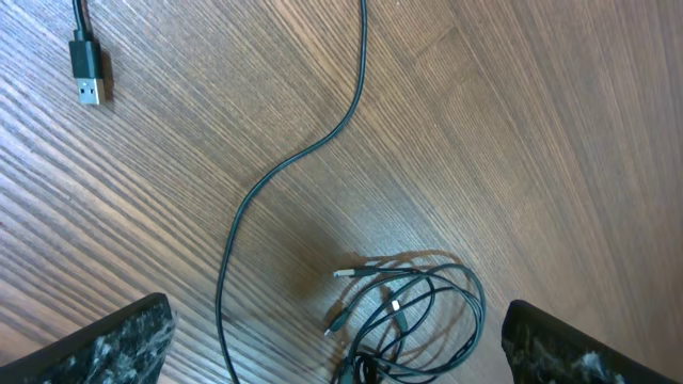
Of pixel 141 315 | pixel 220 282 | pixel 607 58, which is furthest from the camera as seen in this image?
pixel 607 58

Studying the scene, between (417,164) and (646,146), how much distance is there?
0.29 meters

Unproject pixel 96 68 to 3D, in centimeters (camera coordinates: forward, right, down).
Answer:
(16.8, -12.0, -6.1)

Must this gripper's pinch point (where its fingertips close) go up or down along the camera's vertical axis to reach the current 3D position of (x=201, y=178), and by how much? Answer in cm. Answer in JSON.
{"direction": "up", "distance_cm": 4.2}

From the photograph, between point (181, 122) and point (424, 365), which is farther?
point (424, 365)

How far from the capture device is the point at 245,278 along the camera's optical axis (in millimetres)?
239

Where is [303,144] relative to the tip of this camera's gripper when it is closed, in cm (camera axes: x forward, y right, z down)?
(13.1, -2.4, -6.5)

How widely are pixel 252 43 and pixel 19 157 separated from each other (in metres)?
0.13

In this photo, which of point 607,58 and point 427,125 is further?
point 607,58

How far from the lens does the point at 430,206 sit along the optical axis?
28.1 cm

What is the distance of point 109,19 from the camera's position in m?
0.17

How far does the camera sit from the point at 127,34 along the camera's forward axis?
17.5cm

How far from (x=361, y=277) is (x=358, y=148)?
10.4 cm

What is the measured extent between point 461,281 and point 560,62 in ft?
0.68

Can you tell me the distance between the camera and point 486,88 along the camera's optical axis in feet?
0.88

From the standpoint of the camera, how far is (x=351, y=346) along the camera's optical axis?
11.55 inches

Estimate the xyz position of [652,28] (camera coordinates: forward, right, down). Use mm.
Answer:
(317, 287, -152)

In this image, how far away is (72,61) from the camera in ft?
0.54

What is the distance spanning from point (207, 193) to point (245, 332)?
10.9 cm

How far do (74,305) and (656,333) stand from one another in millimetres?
712

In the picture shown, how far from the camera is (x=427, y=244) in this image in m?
0.29

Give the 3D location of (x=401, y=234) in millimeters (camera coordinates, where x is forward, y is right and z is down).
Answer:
(279, 48, 33)

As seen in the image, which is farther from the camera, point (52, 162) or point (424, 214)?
point (424, 214)

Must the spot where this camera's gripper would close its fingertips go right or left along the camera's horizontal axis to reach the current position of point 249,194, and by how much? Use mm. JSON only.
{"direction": "left", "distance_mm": 59}

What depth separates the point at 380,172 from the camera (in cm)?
25.4

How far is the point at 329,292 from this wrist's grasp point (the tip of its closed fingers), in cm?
17.9

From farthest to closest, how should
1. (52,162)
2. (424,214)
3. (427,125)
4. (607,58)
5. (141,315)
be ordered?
(607,58) → (424,214) → (427,125) → (52,162) → (141,315)
